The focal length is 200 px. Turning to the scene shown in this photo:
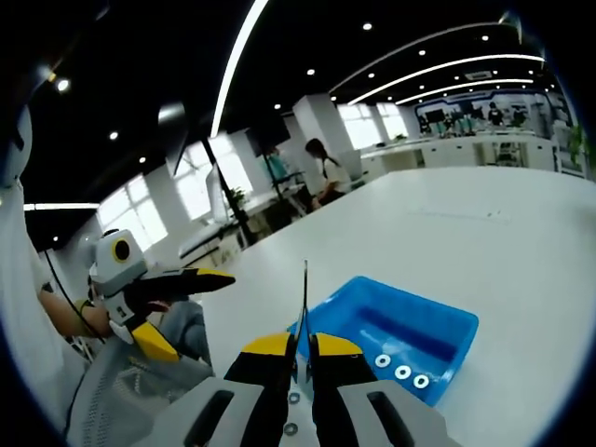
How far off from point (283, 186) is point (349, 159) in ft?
2.778

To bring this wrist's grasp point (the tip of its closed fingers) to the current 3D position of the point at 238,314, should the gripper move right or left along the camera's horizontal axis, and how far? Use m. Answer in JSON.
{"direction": "left", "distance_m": 0.128}

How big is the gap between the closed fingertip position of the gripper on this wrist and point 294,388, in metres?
0.122

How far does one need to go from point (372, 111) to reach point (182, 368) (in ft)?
21.480

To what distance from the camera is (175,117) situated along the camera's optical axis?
0.544m

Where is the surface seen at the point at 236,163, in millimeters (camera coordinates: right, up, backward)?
(-1414, 1632, -3919)

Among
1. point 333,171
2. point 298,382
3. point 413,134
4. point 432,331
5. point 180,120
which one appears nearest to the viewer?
point 432,331

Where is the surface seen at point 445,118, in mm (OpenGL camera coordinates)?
(3513, 2897, -3121)

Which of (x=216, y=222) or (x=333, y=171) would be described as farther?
(x=333, y=171)

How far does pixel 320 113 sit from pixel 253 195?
228.8 cm

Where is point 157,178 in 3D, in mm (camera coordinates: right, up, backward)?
(-2983, 1248, -3174)

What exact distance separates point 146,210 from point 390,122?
7.022 m

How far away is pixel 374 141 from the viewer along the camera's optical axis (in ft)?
16.111

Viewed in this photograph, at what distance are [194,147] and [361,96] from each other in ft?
14.391

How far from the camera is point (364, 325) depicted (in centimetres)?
22.6

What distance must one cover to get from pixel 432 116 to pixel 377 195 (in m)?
4.921

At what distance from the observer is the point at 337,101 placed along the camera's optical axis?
14.077ft

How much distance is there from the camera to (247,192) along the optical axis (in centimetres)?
413.0

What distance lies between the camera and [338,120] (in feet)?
11.859

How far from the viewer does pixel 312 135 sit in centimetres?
376.3

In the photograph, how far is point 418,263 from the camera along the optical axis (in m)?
0.291

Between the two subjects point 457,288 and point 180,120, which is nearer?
point 457,288

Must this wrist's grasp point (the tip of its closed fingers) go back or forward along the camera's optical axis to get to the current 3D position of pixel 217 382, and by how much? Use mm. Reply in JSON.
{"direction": "back", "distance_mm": 76}

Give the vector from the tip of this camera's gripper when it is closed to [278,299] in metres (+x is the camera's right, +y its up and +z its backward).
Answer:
(-0.046, -0.055, -0.235)

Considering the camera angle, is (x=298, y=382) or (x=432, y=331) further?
(x=298, y=382)

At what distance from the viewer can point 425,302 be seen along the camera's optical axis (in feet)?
0.522

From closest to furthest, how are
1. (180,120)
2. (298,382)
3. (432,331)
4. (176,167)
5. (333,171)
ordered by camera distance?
(432,331) → (298,382) → (180,120) → (176,167) → (333,171)
